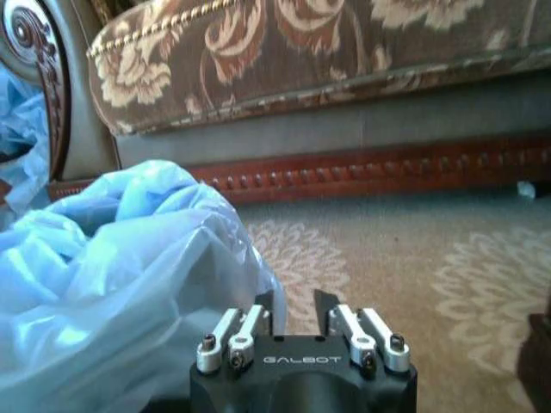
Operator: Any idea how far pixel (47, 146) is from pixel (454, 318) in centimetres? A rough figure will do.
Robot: 132 cm
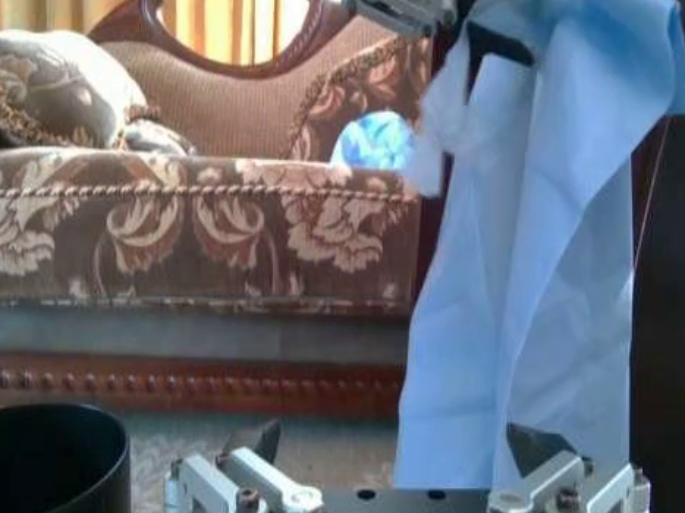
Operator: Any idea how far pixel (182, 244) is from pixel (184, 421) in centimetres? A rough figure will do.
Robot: 40 cm
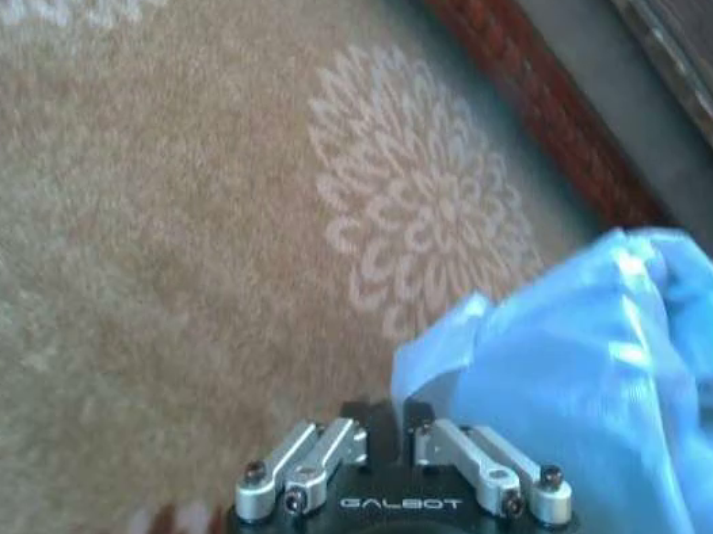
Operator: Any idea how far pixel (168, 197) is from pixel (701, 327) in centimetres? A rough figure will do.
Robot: 41 cm
